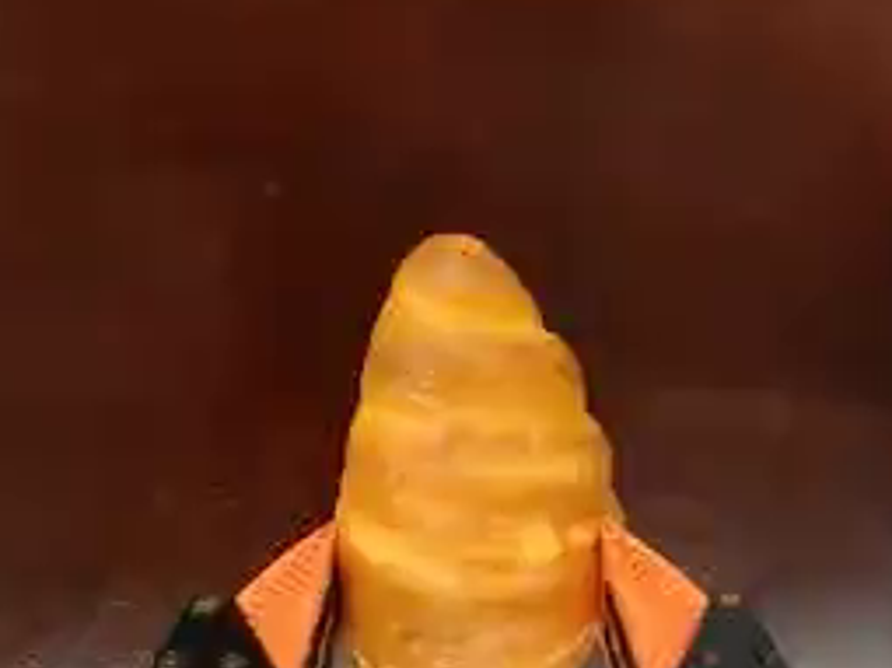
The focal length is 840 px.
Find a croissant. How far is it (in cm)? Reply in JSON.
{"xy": [477, 484], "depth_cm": 17.2}
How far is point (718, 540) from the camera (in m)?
0.234
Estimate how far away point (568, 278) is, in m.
0.203
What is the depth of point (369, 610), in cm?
18.3
